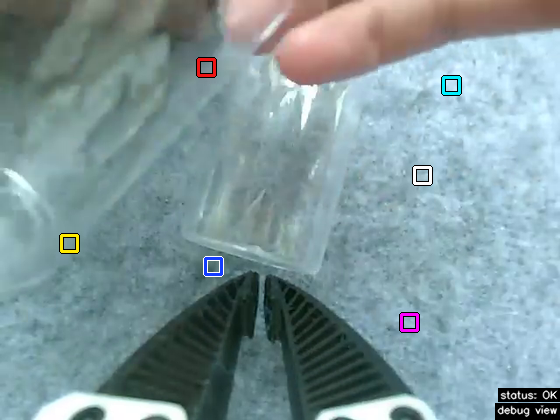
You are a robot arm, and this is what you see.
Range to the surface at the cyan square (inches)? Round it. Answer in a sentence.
The distance between the camera and the surface at the cyan square comes out to 6 inches.
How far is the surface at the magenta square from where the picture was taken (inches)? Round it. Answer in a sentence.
In camera coordinates, the surface at the magenta square has a depth of 5 inches.
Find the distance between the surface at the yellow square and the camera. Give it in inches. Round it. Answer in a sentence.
In this image, the depth of the surface at the yellow square is roughly 5 inches.
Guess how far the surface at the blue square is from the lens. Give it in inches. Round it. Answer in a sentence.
From the lens, the surface at the blue square is about 5 inches away.
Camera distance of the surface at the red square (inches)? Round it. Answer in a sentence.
The depth of the surface at the red square is 6 inches.
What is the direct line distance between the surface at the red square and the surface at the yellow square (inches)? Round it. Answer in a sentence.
Taking depth into account, the surface at the red square and the surface at the yellow square are 3 inches apart.
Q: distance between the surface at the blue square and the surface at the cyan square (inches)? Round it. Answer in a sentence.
The real-world distance between the surface at the blue square and the surface at the cyan square is approximately 4 inches.
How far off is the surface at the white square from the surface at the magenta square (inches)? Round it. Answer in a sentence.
A string stretched from the surface at the magenta square to the surface at the white square would measure 2 inches.
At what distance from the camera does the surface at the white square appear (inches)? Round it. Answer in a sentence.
The surface at the white square has a depth from the camera of 6 inches.
